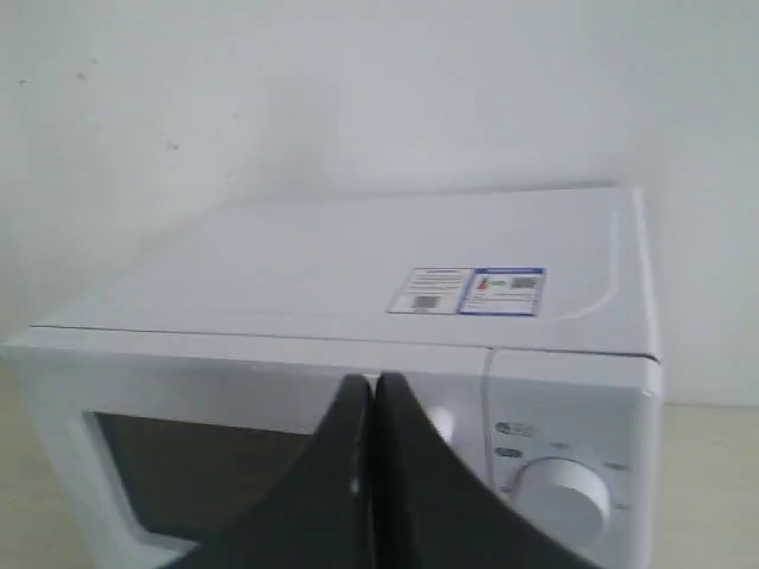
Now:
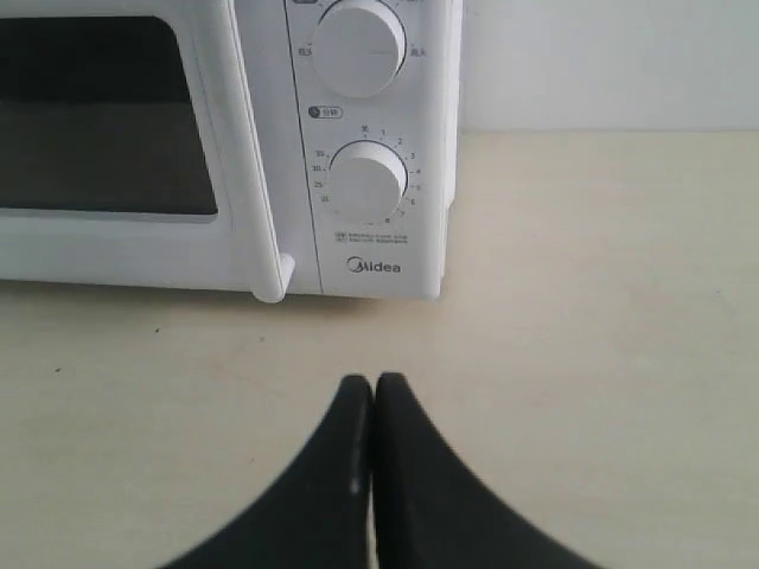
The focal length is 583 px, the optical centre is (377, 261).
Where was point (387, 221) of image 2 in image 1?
out of view
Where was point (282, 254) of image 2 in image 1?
out of view
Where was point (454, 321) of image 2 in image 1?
out of view
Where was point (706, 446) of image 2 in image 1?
out of view
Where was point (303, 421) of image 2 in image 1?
out of view
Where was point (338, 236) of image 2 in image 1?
out of view
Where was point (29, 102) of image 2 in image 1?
[254, 481]
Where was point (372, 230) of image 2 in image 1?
out of view
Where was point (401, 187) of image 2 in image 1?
out of view
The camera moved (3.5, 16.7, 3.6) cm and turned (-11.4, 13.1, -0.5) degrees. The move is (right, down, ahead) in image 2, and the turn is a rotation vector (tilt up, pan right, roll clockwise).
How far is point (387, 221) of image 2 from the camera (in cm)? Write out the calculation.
Same point in image 1: out of view, so can't triangulate
Depth ≈ 35.4 cm
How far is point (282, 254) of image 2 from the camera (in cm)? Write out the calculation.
Same point in image 1: out of view, so can't triangulate
Depth ≈ 38.3 cm
